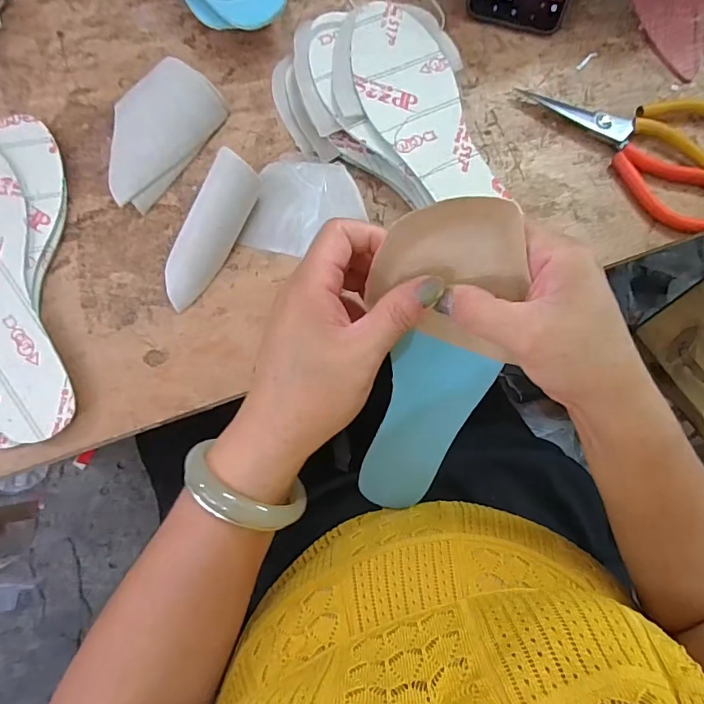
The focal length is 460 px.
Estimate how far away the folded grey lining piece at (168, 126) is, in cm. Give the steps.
Edges: (211, 82), (112, 198)
True size ≈ 11.2 cm
Apparent size = √((211 − 112)² + (198 − 82)²) = 153 px
Distance from the camera = focal length × true size / apparent size = 460 × 11.2 / 153 = 33.7 cm
